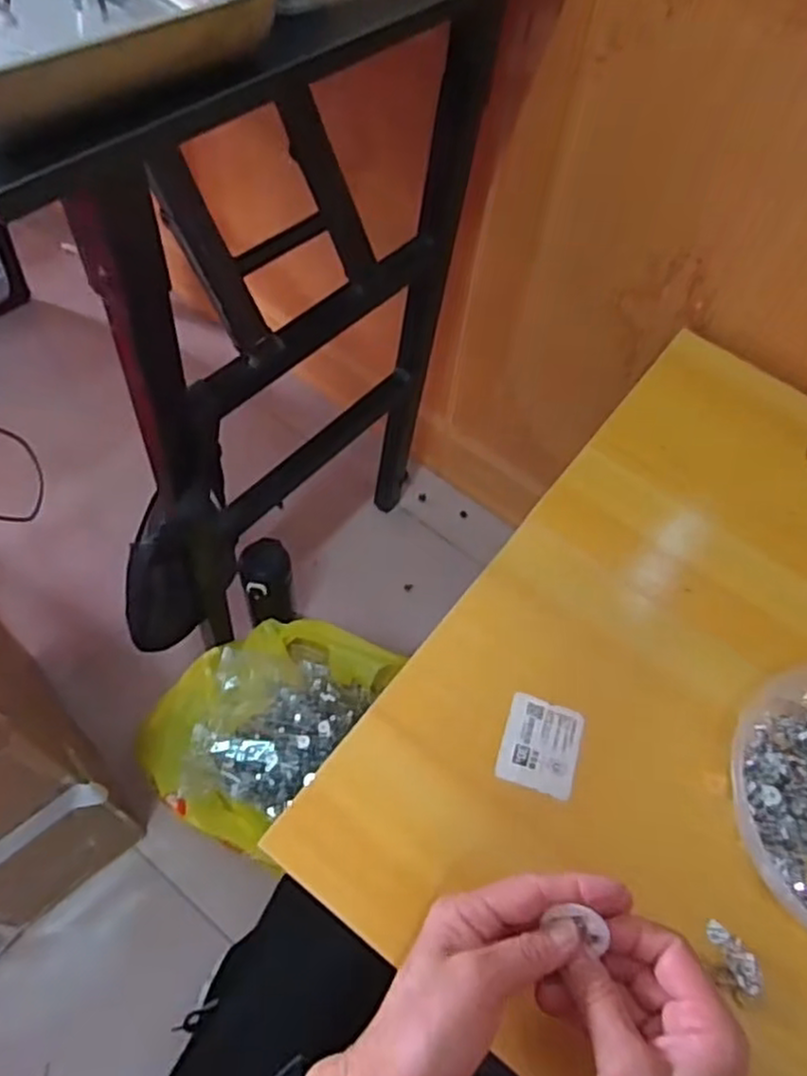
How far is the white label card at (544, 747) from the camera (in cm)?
46.6
